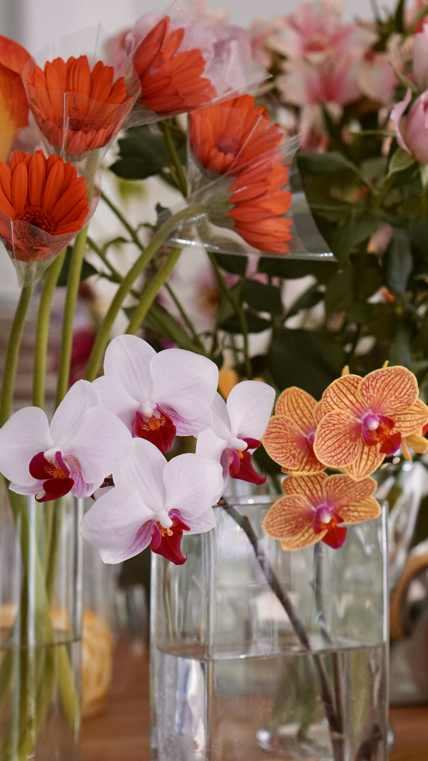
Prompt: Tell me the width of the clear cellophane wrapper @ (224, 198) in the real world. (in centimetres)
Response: roughly 9.2 cm

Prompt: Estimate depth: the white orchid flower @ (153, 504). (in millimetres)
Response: roughly 647 mm

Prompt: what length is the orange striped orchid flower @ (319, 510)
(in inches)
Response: roughly 2.9 in

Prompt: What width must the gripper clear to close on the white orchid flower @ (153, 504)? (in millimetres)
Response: roughly 87 mm

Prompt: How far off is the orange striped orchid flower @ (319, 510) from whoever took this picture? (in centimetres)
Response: roughly 73.7 cm

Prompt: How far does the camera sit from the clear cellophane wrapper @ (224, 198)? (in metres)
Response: roughly 0.746 m

